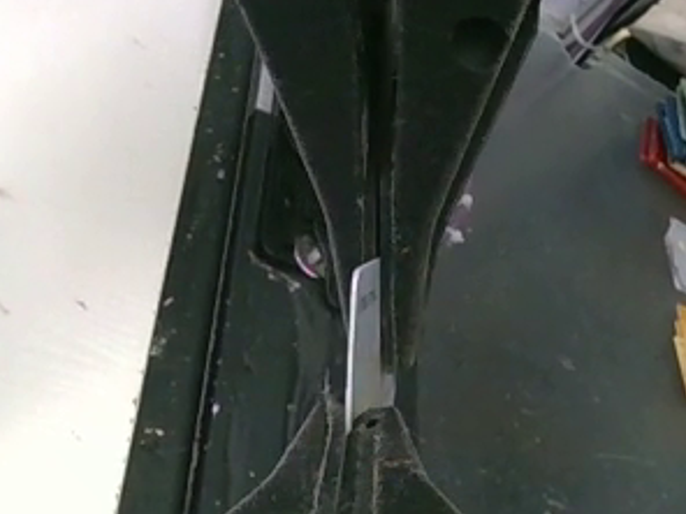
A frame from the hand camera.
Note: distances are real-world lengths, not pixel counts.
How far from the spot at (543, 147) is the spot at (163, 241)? 36.6 cm
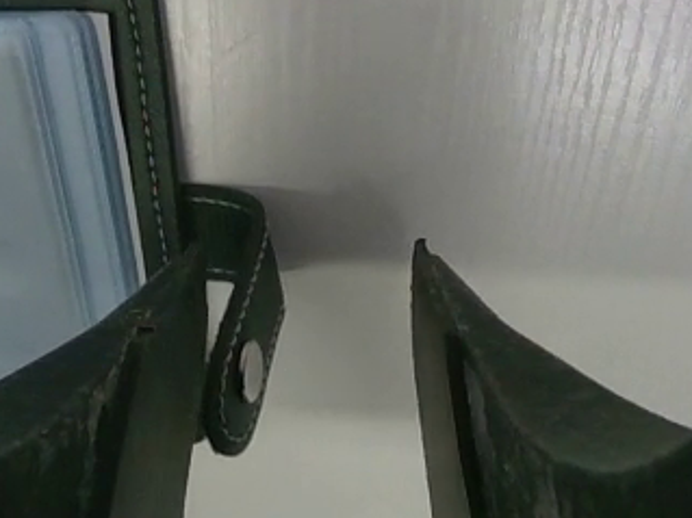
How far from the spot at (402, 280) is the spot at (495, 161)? 3.1 cm
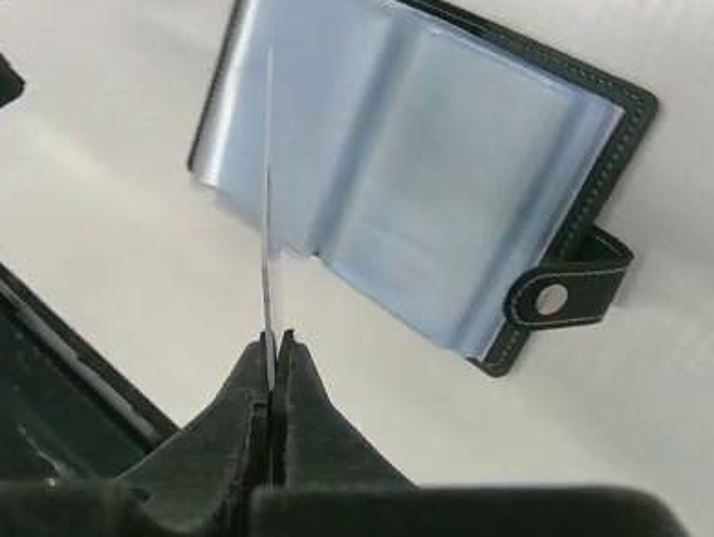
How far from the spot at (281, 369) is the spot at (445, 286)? 13.0 cm
